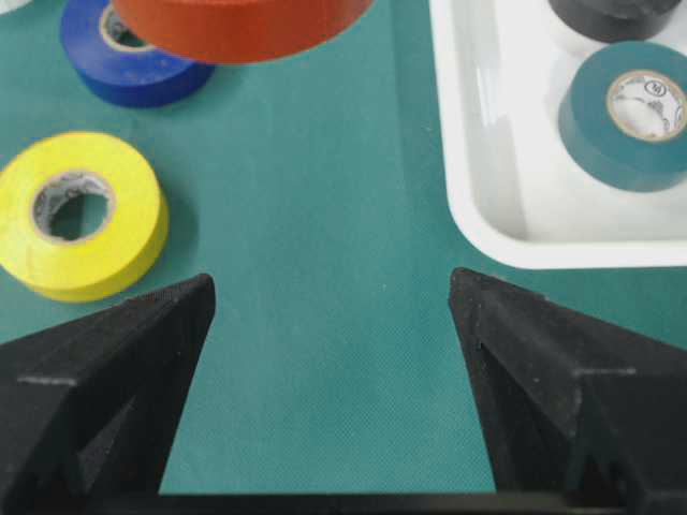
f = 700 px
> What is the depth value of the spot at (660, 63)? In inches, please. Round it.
about 13 in
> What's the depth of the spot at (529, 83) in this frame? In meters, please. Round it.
about 0.34 m
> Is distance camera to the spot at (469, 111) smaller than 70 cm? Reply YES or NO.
YES
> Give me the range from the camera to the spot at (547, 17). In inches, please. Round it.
about 14 in
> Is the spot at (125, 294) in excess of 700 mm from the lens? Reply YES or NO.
NO
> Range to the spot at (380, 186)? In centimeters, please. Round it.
about 32 cm
